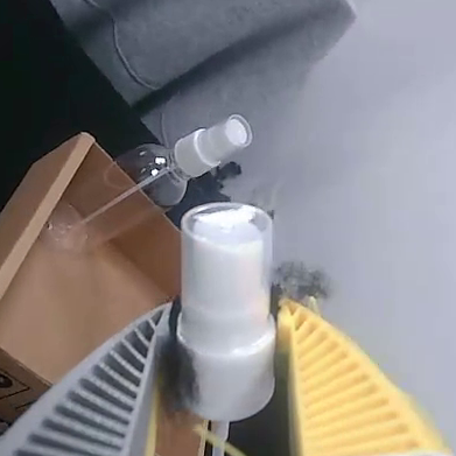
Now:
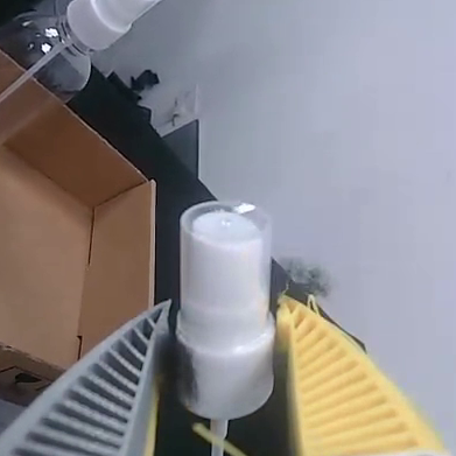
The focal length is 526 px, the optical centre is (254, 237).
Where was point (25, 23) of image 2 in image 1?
[141, 153]
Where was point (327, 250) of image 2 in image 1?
[387, 353]
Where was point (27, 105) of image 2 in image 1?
[133, 212]
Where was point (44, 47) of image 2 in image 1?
[153, 171]
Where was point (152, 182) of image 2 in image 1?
hidden
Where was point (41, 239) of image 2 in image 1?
[125, 319]
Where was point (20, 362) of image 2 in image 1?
hidden
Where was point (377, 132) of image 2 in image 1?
[445, 241]
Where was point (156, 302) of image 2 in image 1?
hidden
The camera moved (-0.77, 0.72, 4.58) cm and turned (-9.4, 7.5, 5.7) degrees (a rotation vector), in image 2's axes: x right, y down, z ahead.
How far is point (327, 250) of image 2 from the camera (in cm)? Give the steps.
In image 1: (387, 353)
Lens distortion: small
With the camera's turn undone = (387, 353) rotated by (9.4, -7.5, -5.7) degrees = (320, 253)
Disparity in x = 320 - 327 = -7 px, too small to triangulate
Estimated depth ≈ 96.6 cm
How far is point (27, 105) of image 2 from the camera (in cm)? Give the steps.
In image 1: (133, 212)
Lens distortion: small
With the camera's turn undone = (133, 212) rotated by (9.4, -7.5, -5.7) degrees = (48, 138)
Disparity in y = 138 - 105 = 33 px
Pixels from centre = 138 - 237 = -99 px
Depth = (focal length × move down - pixels from centre × move ahead) / disparity = (526 × 0.72 - (-99) × 4.58) / 33 = (378.72 - (-453.42)) / 33 = 832.14 / 33 = 25.2 cm
